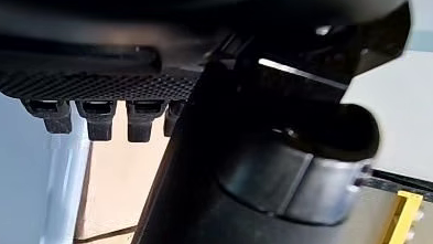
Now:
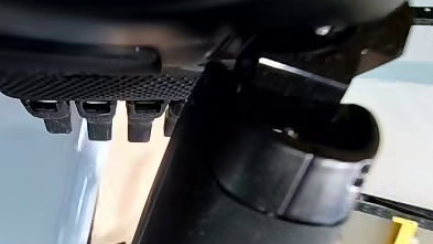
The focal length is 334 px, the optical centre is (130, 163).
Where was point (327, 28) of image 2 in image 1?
on the gripper
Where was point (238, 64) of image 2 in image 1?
on the gripper
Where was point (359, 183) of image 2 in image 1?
on the gripper
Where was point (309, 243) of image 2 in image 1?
on the gripper
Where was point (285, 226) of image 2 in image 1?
on the gripper
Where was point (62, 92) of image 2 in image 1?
on the gripper
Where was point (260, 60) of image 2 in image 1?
on the gripper
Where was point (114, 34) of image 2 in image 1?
on the gripper
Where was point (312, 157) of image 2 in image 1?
on the gripper
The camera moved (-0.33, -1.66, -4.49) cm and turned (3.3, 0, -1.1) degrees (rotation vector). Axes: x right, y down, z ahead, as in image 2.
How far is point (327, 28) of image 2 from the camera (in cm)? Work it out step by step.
Match in image 1: it moves with the camera, so can't triangulate
Depth by eye ≈ 5.5 cm
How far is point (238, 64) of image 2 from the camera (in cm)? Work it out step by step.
Match in image 1: it moves with the camera, so can't triangulate
Depth by eye ≈ 5.9 cm
